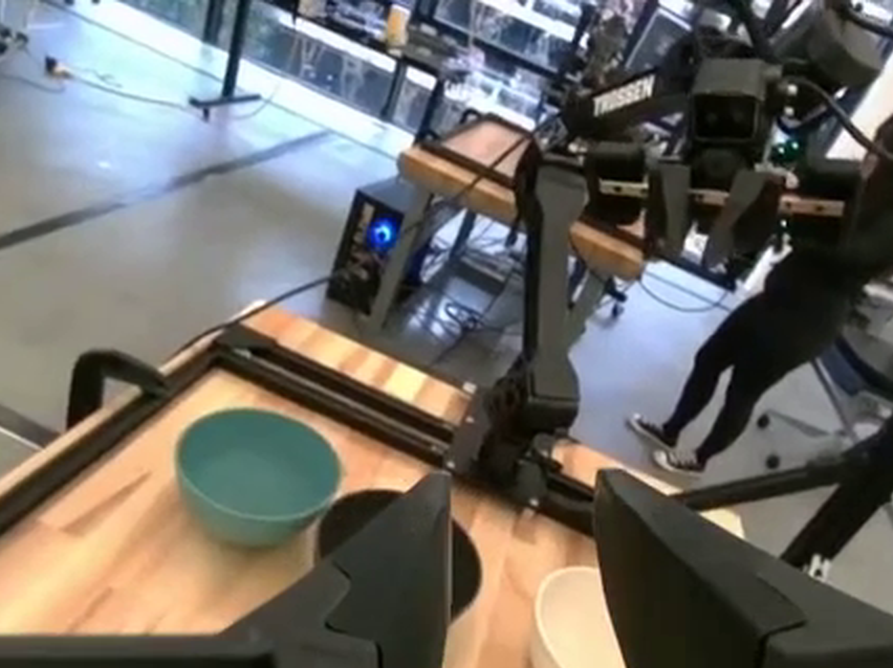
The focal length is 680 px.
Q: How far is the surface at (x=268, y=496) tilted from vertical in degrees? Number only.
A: 69
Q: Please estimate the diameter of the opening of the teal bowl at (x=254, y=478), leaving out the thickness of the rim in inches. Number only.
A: 5.4
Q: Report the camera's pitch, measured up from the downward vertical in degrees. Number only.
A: 63
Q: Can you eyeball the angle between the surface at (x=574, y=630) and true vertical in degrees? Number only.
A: 48
